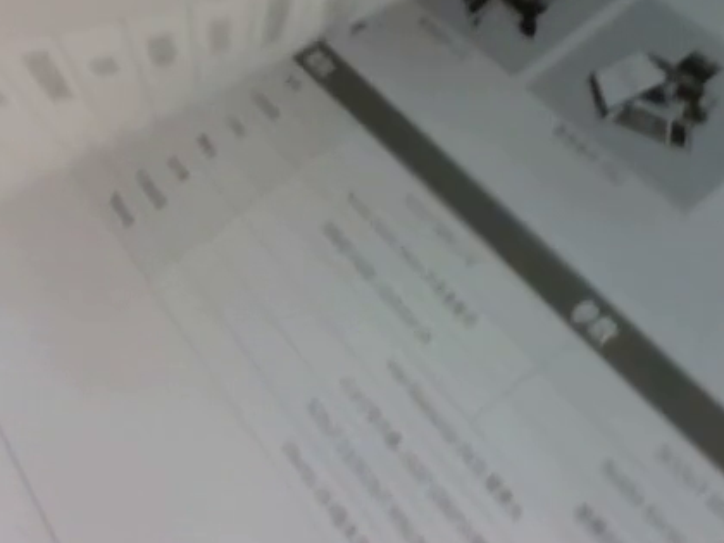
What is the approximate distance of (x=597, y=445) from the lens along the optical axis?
16.6 centimetres

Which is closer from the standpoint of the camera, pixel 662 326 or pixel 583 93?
pixel 662 326

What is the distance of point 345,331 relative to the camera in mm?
189

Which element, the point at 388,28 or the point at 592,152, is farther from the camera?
the point at 388,28

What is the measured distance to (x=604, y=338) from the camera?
0.570 ft

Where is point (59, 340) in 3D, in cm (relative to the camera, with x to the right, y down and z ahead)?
(-6.0, 1.4, 21.0)

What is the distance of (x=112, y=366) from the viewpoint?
202 millimetres

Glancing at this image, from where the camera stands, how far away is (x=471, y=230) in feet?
0.63

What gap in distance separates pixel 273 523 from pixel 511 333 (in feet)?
0.17

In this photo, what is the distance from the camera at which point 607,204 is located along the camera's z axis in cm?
18.5

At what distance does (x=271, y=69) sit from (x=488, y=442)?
10.1 cm

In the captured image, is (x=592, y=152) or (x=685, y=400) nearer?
(x=685, y=400)

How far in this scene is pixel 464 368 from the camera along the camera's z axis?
0.587 feet

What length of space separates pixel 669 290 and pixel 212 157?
0.10 meters

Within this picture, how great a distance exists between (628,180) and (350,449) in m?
0.07

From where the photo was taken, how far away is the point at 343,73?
22.0cm

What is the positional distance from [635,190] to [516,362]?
0.04m

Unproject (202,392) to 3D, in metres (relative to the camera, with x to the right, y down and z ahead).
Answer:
(-0.030, 0.022, 0.193)

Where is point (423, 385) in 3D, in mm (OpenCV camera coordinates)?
(11, 20, 180)

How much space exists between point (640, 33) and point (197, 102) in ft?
0.31

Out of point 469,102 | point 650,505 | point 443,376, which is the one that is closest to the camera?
point 650,505

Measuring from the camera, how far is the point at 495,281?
0.606ft

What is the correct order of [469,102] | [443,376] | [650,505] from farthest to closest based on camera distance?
[469,102], [443,376], [650,505]
